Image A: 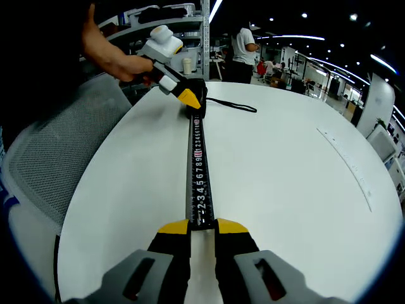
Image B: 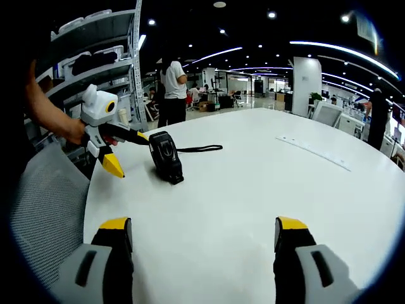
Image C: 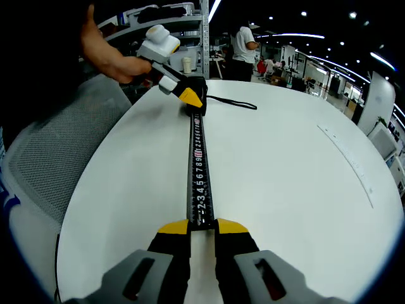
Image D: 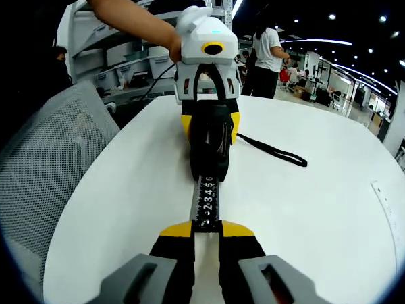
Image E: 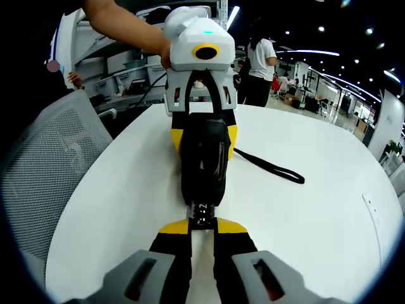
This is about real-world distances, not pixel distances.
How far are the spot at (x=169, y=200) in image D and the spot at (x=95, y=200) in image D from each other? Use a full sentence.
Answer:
A string stretched from the spot at (x=169, y=200) in image D to the spot at (x=95, y=200) in image D would measure 113 millimetres.
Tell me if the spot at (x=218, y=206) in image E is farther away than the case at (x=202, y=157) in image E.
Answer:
yes
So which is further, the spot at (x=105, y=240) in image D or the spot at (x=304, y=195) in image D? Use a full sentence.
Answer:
When the spot at (x=105, y=240) in image D and the spot at (x=304, y=195) in image D are compared by camera distance, the farther is the spot at (x=304, y=195) in image D.
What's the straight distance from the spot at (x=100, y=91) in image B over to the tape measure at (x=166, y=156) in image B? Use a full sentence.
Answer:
From the spot at (x=100, y=91) in image B to the tape measure at (x=166, y=156) in image B it is 202 millimetres.
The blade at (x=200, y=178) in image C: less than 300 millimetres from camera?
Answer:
yes
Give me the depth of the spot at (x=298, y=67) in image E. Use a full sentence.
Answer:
The range from the camera to the spot at (x=298, y=67) in image E is 3594 millimetres.
